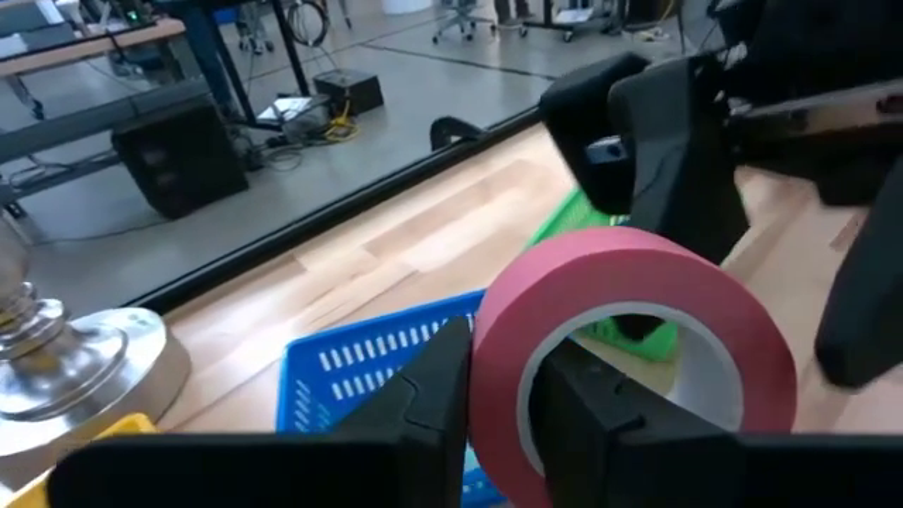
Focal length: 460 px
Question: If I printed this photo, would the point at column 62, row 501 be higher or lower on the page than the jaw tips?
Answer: Lower

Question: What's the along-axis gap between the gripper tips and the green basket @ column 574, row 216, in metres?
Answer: 0.255 metres

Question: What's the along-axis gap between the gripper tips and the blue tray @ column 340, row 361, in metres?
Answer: 0.145 metres

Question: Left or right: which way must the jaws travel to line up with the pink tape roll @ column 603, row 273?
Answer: Right

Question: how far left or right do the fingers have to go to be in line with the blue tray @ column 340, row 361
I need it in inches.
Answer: 3.2 inches left

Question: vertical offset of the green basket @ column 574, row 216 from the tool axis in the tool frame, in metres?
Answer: 0.037 metres down

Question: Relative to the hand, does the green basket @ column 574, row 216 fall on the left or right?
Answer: Right

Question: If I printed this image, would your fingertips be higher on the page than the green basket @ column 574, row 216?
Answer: No

